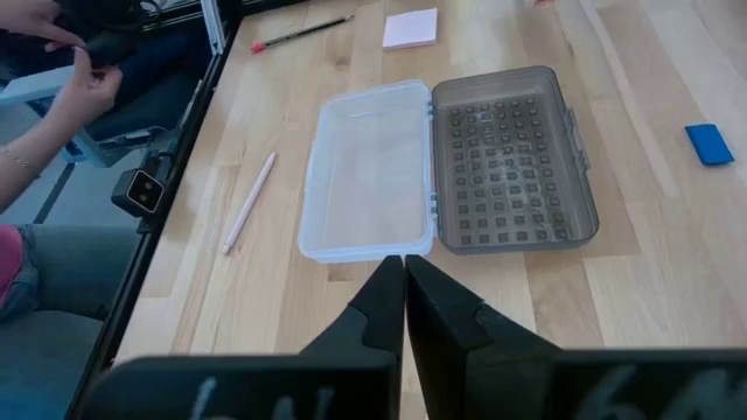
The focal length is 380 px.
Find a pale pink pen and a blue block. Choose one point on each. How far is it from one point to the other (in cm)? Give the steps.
Pale pink pen: pixel (229, 243), depth ≈ 42.9 cm
Blue block: pixel (712, 149), depth ≈ 35.5 cm
Difference in the image plane ≈ 49.9 cm
Depth difference = 42.9 − 35.5 = 7.4 cm
Distance = √(difference in the image plane² + depth difference²) = √(49.9² + 7.4²) = 50.4 cm
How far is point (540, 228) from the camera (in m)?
0.34
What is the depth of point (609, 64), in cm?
43.5
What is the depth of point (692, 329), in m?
0.28
